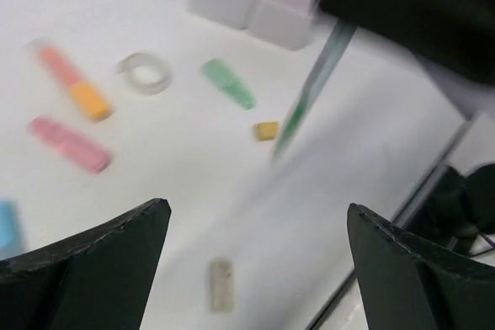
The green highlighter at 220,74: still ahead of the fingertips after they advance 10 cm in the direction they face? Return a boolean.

True

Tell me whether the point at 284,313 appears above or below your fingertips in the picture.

Below.

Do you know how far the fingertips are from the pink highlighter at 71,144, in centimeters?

28.8 cm.

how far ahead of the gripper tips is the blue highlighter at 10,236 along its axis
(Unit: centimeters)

5.9 cm.

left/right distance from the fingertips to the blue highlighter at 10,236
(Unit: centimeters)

Left 22.9 cm.

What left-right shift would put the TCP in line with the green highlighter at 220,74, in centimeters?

Left 6.4 cm.

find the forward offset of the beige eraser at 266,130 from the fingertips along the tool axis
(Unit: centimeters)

24.5 cm.

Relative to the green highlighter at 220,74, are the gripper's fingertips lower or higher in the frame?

Lower.

